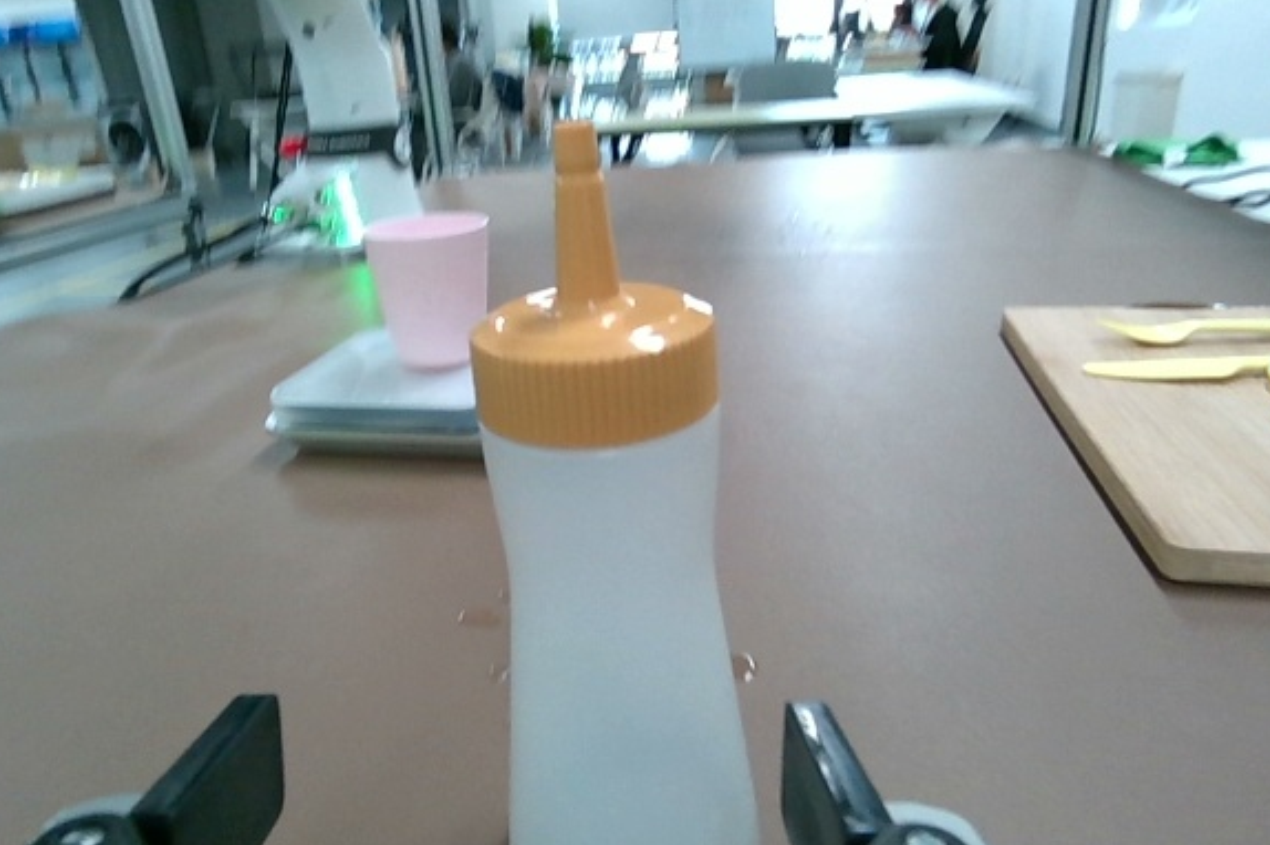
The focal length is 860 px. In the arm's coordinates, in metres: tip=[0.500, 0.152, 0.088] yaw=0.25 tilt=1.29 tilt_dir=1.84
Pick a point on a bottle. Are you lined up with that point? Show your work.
Bottle: pixel (607, 622)
Spot straight below the gripper: below the image
Error right in the image ~ 0.014 m
Error up in the image ~ 0.022 m
Image right, in the arm's axes = (cos(yaw), sin(yaw)) = (cos(0.25), sin(0.25)) = (0.969, 0.247)
Image up, in the arm's axes = (-sin(yaw), cos(yaw)) = (-0.247, 0.969)
Move = error right * image right + error up * image up = 0.014 * (0.969, 0.247) + 0.022 * (-0.247, 0.969) = (0.008, 0.025) m
Target = tip + move = (0.500, 0.152) + (0.008, 0.025) = (0.508, 0.177) m
Distance to move = sqrt(0.008**2 + 0.025**2) = 0.026 m
Lined up (within 0.02 m)? 0.026 >= 0.02, so no
